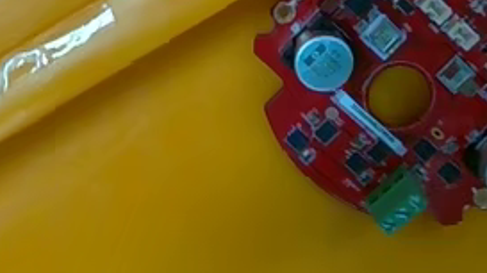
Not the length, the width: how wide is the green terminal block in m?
0.016 metres.
